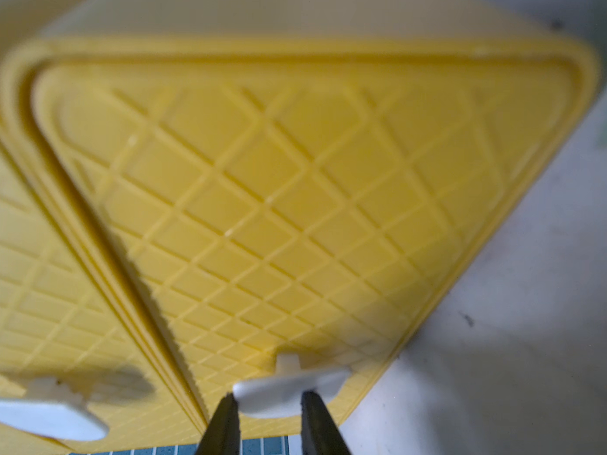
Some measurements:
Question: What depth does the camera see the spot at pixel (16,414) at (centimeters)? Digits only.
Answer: 6.9

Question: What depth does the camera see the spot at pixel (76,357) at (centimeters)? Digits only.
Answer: 6.8

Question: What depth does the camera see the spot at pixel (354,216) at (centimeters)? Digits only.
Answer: 5.4

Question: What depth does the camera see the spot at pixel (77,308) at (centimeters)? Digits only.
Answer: 5.5

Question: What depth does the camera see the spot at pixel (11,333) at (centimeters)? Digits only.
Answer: 5.7

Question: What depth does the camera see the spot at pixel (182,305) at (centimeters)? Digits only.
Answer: 6.2

